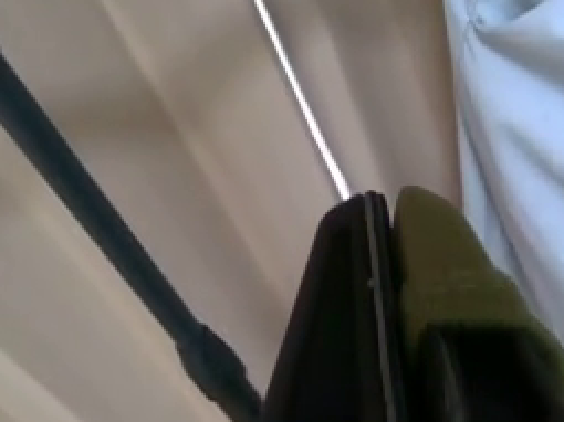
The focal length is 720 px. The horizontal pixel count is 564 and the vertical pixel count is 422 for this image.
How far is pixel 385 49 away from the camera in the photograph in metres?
0.696

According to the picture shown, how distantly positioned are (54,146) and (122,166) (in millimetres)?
351

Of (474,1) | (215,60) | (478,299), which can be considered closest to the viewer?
(478,299)

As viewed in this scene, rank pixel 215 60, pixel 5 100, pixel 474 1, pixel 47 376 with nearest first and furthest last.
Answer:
1. pixel 5 100
2. pixel 474 1
3. pixel 215 60
4. pixel 47 376

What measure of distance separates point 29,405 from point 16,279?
0.198 metres

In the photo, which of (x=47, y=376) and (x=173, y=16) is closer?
(x=173, y=16)

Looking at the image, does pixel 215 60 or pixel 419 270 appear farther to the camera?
pixel 215 60

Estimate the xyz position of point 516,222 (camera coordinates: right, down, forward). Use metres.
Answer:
(0.202, 0.010, 0.618)

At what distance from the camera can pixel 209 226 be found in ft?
2.550

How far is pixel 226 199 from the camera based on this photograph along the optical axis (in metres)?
0.774

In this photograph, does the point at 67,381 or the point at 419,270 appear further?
the point at 67,381

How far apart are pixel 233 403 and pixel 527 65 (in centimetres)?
31.5

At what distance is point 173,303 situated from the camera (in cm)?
43.5

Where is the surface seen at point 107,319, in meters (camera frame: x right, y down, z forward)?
(-0.197, 0.123, 0.822)

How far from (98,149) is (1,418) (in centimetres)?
39.8

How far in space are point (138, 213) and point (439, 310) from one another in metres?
0.656

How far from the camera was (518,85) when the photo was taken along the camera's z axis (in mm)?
529

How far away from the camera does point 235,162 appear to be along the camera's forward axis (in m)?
0.736

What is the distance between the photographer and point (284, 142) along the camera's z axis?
0.712 metres

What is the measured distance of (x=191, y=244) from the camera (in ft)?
2.545

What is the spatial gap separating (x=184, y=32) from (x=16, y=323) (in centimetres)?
37.1

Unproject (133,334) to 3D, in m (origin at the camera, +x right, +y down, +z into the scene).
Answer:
(-0.173, 0.145, 0.848)

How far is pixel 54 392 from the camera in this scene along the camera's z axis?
86.1 centimetres
